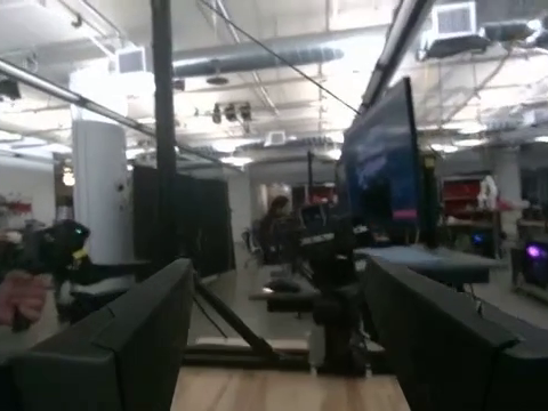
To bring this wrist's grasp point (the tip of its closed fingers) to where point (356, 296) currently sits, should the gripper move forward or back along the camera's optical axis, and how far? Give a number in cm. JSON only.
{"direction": "forward", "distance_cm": 65.5}

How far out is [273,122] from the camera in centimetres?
527.5

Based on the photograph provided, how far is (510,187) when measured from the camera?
5.319 m

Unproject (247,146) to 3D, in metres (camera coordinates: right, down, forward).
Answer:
(-0.399, -0.848, 5.357)

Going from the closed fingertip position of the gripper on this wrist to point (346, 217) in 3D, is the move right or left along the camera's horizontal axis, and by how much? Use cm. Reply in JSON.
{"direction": "right", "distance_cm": 12.1}

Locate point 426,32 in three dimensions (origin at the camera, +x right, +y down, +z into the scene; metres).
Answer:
(1.463, -1.671, 3.695)

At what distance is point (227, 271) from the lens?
18.395ft

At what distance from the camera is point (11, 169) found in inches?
176.54

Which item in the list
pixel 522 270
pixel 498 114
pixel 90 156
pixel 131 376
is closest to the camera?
pixel 131 376

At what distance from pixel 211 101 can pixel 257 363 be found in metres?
4.721

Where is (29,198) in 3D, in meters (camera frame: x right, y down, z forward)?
(-3.212, -0.097, 4.591)

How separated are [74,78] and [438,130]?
4766mm

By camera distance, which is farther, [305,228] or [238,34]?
[238,34]

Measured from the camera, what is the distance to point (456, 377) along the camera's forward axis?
0.070 metres

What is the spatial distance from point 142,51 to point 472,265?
3707mm

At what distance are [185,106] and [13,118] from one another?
2.207 metres

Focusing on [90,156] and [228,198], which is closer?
[90,156]

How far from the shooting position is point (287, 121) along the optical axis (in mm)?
5286

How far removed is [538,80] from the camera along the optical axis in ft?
15.767

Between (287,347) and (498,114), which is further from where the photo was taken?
(498,114)

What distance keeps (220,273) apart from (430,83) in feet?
12.582

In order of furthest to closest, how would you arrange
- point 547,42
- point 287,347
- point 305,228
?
point 547,42 > point 287,347 > point 305,228

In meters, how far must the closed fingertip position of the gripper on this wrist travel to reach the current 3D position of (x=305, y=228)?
0.578

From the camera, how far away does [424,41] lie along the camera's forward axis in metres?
3.740

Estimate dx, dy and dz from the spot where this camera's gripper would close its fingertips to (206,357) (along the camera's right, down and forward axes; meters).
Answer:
(-0.152, 0.316, 0.691)

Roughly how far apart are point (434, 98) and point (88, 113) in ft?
14.468

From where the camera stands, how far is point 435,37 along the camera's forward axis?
11.936ft
